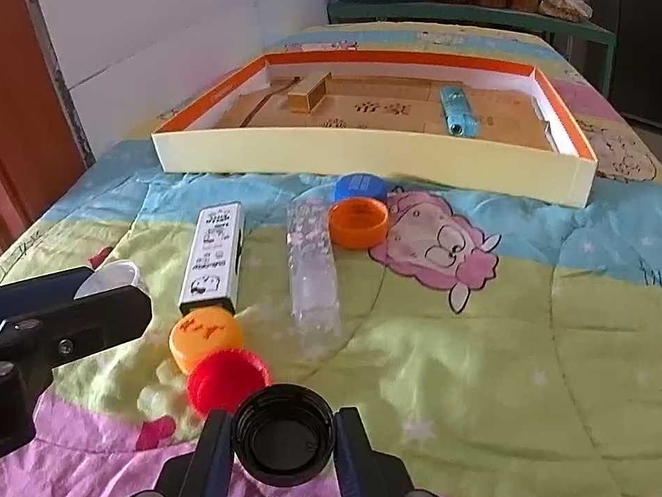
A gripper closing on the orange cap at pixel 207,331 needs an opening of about 3.0 centimetres.
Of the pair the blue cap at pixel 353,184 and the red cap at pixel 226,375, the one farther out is the blue cap.
